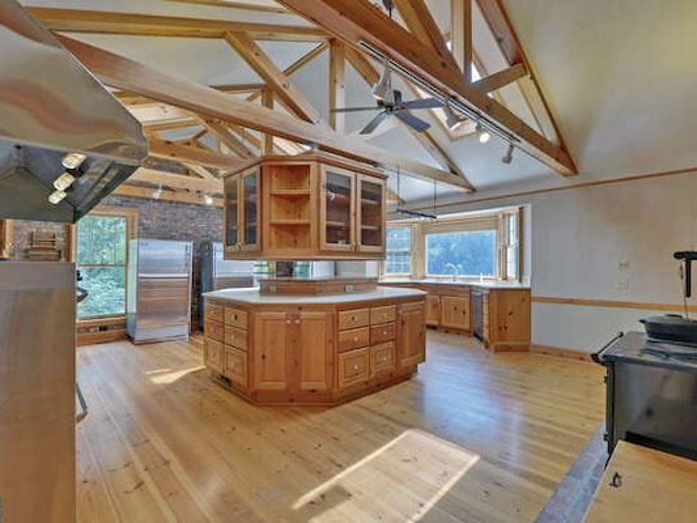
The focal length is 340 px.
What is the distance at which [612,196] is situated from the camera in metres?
4.31

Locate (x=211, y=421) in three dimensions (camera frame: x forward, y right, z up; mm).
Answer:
(2742, -1108, -1289)

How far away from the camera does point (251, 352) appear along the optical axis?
305cm

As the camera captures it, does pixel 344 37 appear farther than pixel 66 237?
No

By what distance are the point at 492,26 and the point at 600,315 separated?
362cm

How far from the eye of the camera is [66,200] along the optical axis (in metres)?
2.81

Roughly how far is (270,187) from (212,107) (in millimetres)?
980

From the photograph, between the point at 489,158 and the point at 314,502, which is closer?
the point at 314,502

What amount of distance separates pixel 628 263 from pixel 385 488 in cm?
410

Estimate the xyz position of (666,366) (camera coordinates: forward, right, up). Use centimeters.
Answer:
(157, 144, -48)

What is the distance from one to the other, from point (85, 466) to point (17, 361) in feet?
4.69

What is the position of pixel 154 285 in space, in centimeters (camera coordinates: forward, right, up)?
(541, -308, -38)

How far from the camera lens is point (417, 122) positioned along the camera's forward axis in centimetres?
310

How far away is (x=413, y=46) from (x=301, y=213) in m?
1.99

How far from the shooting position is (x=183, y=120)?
4.80 metres

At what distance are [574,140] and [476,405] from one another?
11.3 ft

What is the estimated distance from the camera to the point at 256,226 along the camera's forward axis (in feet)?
11.8

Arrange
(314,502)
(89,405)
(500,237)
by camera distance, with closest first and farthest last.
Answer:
(314,502) → (89,405) → (500,237)

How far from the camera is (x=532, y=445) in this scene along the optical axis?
2.42 m

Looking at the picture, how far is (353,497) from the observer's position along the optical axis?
1.87m

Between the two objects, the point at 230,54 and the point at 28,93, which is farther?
the point at 230,54

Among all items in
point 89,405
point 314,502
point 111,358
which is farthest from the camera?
point 111,358

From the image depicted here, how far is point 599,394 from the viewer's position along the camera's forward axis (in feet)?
11.0
